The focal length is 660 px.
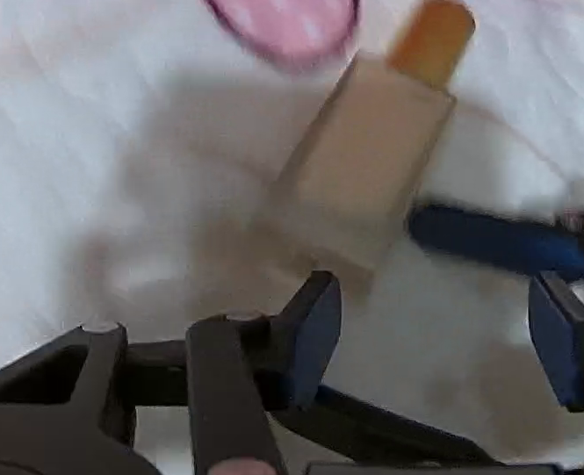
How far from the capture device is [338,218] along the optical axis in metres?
0.159

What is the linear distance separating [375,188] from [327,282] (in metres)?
0.032

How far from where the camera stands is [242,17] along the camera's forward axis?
0.585 feet

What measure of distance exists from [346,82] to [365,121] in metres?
0.013

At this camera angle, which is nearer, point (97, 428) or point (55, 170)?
point (97, 428)

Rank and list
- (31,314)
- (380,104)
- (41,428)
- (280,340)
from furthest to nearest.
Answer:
(380,104)
(31,314)
(280,340)
(41,428)

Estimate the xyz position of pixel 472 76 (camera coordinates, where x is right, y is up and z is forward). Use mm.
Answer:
(64, 57, 222)

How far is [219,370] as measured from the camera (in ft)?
0.301

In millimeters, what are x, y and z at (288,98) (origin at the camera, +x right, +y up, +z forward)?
(-1, 39, 183)

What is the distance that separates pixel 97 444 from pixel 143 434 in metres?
0.077

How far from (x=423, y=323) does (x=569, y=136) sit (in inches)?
4.35

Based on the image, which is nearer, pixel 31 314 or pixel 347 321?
pixel 31 314

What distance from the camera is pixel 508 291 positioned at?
21.1 centimetres

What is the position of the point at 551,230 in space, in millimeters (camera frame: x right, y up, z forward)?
(73, 1, 175)

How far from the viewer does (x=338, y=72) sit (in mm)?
192

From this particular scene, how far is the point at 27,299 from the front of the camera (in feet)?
0.456

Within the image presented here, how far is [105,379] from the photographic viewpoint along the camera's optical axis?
0.288 ft

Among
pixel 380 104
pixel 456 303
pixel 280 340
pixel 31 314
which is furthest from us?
pixel 456 303

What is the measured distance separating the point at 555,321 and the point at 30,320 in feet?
0.362

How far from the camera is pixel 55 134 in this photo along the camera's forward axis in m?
0.148

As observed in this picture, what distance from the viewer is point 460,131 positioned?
213mm

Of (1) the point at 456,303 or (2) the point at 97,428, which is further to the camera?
(1) the point at 456,303

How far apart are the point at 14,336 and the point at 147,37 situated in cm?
8.2
